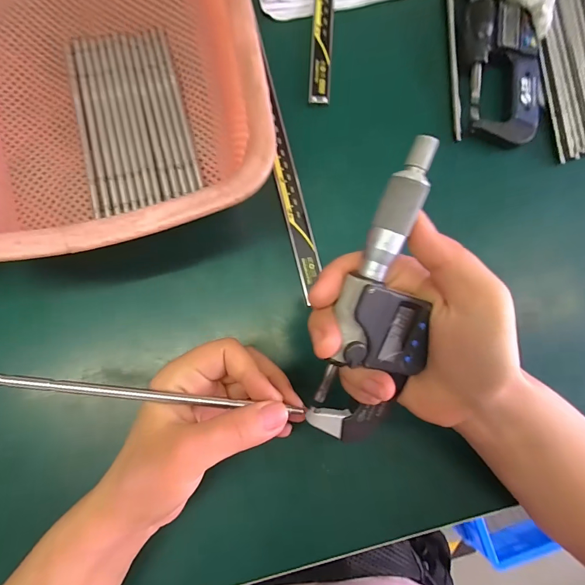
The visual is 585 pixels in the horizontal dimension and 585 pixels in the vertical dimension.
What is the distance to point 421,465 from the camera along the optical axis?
25.6cm

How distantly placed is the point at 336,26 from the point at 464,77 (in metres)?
0.11

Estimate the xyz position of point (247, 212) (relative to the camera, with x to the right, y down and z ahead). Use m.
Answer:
(-0.035, -0.060, 0.269)

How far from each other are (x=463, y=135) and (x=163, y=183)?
23.1 cm

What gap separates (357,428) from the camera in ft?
0.67

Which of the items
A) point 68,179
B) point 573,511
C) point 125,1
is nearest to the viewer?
point 573,511

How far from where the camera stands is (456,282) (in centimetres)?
17.4

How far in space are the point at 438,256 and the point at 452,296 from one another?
0.02 m

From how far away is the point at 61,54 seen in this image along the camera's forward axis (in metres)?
0.27

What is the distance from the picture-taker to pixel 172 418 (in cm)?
17.4

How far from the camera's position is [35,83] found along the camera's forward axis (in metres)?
0.27

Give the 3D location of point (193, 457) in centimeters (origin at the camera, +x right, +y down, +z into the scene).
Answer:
(-4.6, 7.7, 15.8)

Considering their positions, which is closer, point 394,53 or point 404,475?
point 404,475

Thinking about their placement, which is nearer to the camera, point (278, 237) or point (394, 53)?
point (278, 237)

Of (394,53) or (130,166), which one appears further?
(394,53)

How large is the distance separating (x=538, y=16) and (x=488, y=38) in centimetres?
3.7

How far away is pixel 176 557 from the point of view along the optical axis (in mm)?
220

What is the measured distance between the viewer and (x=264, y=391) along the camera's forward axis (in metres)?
0.19

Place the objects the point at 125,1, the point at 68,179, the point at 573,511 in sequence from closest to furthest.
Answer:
the point at 573,511 < the point at 68,179 < the point at 125,1

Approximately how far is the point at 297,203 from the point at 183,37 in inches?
6.33

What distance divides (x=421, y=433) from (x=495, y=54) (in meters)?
0.29

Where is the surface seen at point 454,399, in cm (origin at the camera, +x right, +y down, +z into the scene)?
(8.3, 5.6, 18.7)

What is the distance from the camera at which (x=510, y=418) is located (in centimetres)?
18.5
